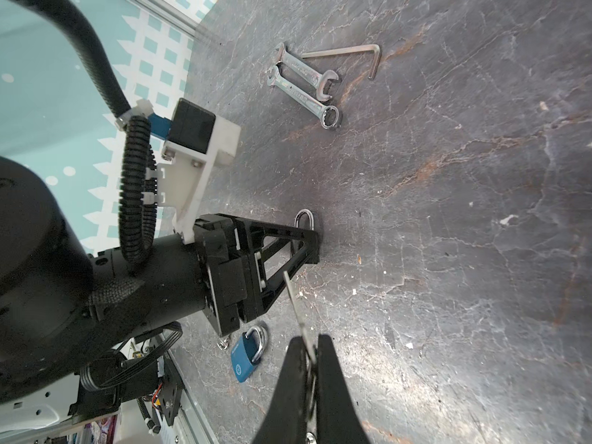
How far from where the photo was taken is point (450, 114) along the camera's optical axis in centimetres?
15.9

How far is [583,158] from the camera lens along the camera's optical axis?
110 mm

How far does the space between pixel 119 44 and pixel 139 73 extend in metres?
0.07

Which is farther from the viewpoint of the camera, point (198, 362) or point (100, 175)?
point (100, 175)

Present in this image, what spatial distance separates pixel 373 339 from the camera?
0.18m

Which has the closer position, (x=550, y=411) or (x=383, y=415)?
(x=550, y=411)

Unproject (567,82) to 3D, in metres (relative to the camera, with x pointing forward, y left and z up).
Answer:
(0.117, -0.141, 0.068)

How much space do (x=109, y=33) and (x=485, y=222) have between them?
0.88 meters

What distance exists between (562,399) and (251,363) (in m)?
0.25

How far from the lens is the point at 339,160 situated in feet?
0.76

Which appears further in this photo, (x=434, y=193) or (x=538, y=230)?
(x=434, y=193)

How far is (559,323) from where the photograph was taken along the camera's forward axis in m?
0.11

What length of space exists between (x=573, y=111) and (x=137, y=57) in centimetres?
87.0

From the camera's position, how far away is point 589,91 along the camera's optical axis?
0.363 feet

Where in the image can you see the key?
(296,303)

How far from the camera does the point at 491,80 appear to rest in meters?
0.14

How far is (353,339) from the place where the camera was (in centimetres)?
19.9

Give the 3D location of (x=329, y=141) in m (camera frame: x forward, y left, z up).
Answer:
(0.243, -0.034, 0.076)
